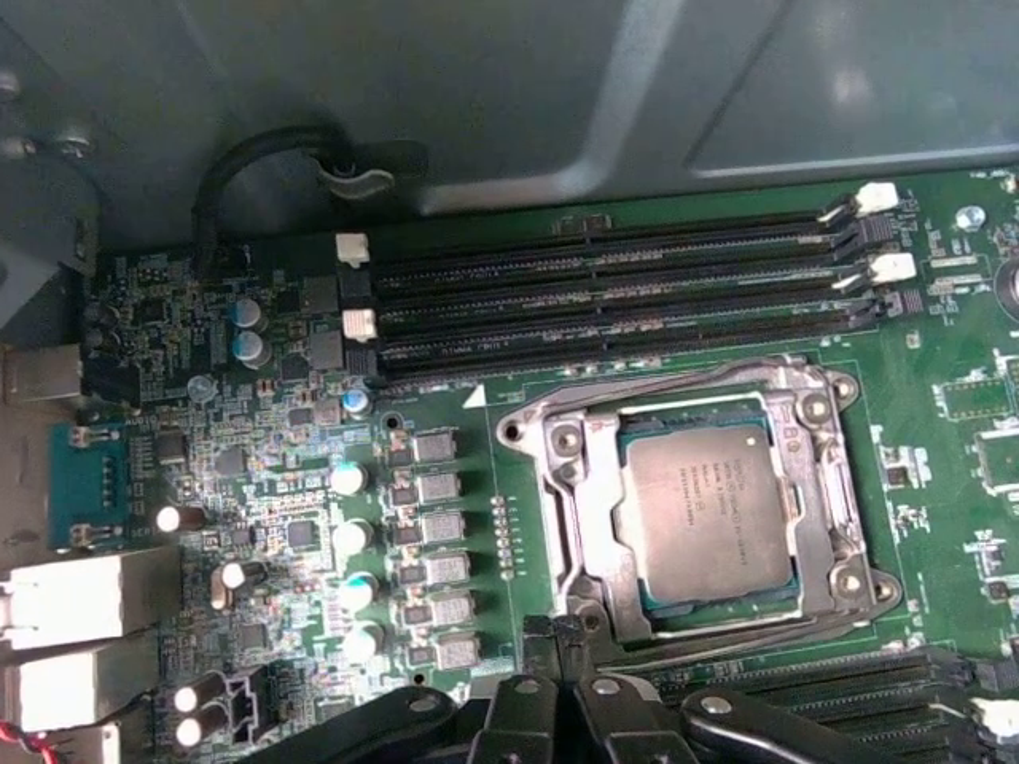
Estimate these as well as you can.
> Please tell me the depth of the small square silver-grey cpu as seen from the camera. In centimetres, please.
around 16.3 cm
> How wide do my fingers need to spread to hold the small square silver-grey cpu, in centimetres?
around 4.5 cm
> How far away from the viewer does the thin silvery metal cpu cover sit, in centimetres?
around 16.5 cm
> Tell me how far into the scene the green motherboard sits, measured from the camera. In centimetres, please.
around 17.9 cm
